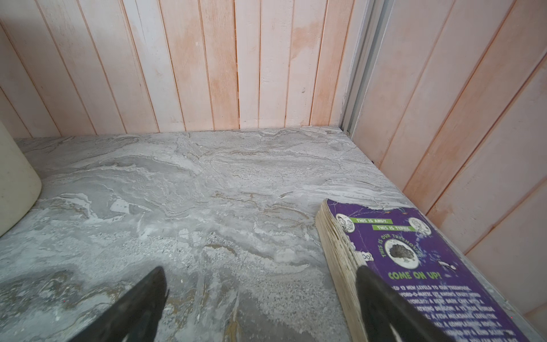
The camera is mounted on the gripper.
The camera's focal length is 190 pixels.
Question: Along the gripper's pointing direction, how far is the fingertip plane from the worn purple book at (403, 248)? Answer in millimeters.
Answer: About 75 mm, forward only.

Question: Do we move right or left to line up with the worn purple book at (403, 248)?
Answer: Right, judging by the image.

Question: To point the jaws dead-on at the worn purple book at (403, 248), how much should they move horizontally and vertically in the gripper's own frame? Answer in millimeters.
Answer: Move 148 mm to the right and 68 mm down.

